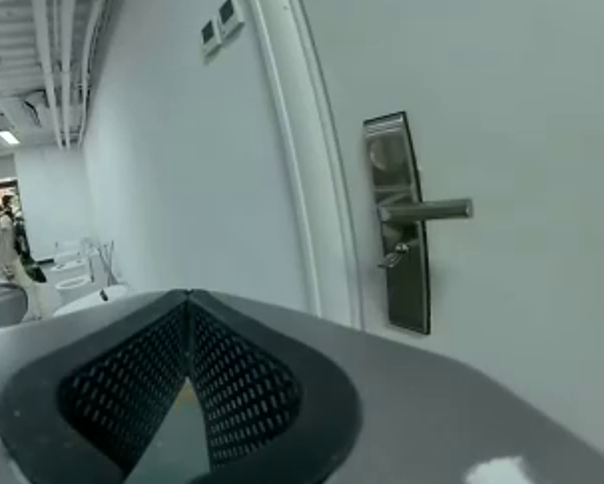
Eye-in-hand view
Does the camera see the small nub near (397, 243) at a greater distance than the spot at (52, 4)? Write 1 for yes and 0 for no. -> 0
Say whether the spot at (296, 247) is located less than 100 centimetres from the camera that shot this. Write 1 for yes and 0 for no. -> 1
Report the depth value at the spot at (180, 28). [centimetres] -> 71.3 centimetres
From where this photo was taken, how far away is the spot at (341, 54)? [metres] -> 0.414 metres
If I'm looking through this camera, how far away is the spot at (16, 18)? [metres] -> 0.943 metres
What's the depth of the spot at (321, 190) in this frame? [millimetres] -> 537 millimetres
